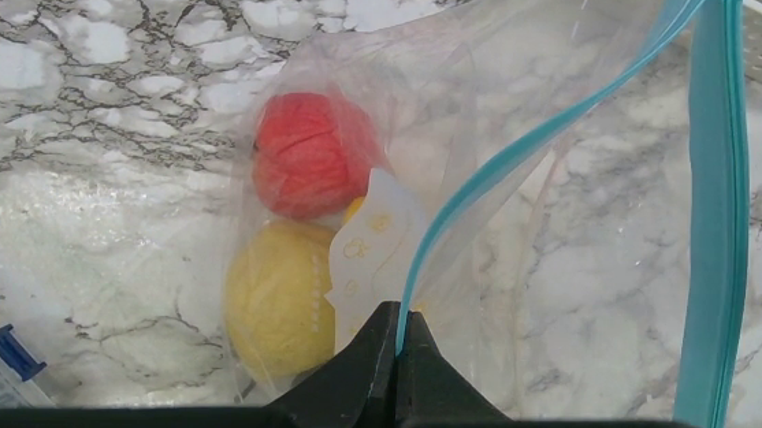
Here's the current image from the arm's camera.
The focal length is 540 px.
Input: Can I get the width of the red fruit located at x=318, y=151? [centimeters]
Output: 6.8 cm
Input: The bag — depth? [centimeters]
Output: 34.0 cm
